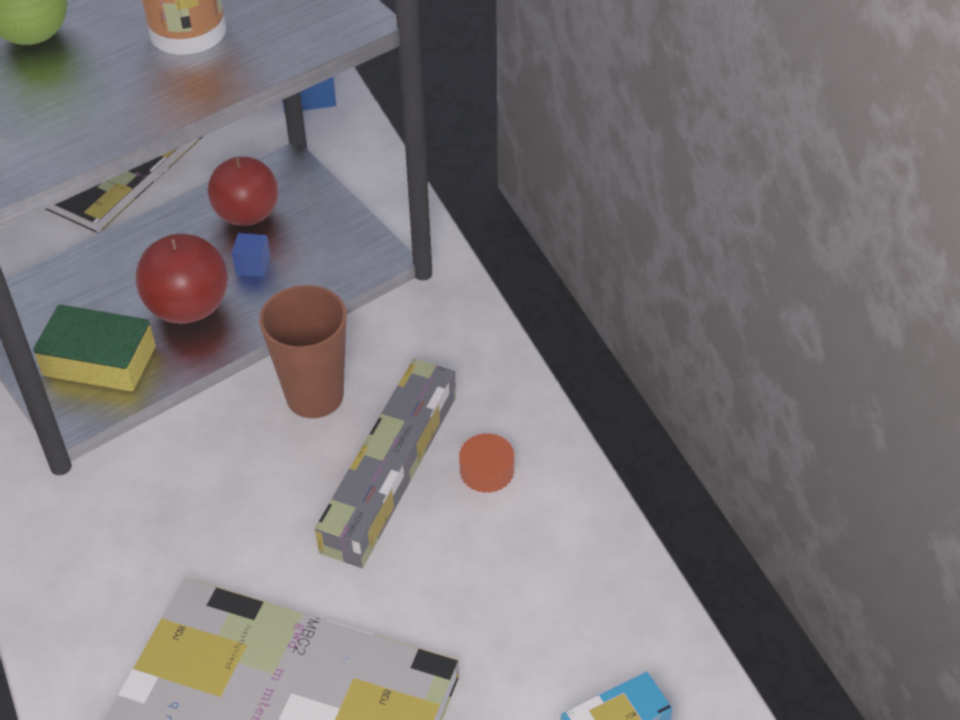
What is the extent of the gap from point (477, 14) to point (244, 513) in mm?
1680

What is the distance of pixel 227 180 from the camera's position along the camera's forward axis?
4.753 feet

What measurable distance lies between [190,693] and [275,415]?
0.29 metres

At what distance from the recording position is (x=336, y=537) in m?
1.23

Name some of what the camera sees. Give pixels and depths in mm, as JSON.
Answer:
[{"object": "cap", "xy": [486, 462], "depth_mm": 1289}, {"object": "block", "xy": [251, 255], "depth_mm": 1426}]

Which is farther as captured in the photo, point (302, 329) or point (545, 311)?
point (545, 311)

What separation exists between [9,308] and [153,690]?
0.31m

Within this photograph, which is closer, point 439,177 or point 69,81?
point 69,81

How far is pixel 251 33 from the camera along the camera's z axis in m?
1.24

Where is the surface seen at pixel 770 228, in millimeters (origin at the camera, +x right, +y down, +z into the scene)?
(316, -143, 1642)

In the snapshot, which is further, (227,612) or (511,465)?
(511,465)

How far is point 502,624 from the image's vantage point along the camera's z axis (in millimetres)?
1210

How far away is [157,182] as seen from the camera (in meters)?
1.56

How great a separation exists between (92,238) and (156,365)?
187mm

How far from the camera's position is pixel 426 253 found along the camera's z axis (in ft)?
4.71

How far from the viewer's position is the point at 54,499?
1.30 m

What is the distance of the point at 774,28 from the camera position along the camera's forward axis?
4.914 feet

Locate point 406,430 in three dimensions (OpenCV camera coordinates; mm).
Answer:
(-63, 60, 1292)
